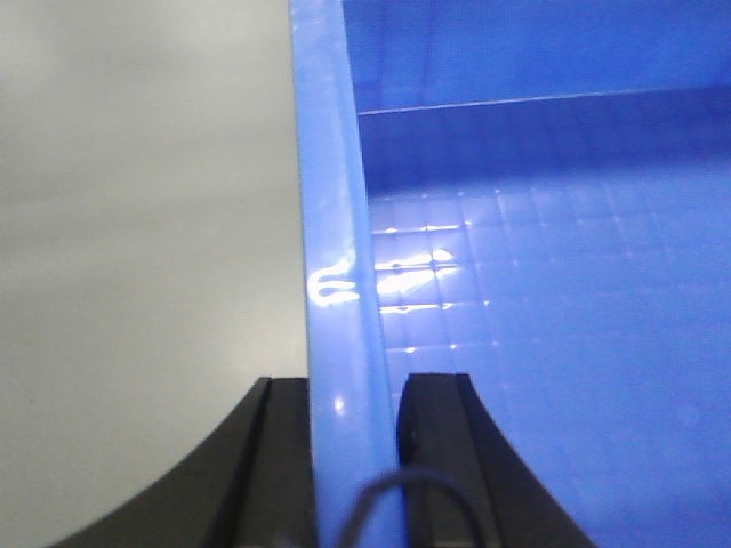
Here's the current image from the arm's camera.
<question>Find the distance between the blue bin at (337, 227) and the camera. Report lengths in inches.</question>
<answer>About 5.5 in.</answer>
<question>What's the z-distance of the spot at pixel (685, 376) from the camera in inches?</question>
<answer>About 10.7 in.</answer>
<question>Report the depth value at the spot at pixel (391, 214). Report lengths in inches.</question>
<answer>About 12.3 in.</answer>
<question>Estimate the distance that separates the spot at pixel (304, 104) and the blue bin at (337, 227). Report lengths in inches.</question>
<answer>About 1.8 in.</answer>
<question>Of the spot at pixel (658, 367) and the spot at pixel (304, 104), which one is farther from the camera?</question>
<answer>The spot at pixel (658, 367).</answer>
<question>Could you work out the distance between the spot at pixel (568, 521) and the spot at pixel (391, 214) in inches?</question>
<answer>About 9.7 in.</answer>
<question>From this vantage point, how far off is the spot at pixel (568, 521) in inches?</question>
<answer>About 2.9 in.</answer>
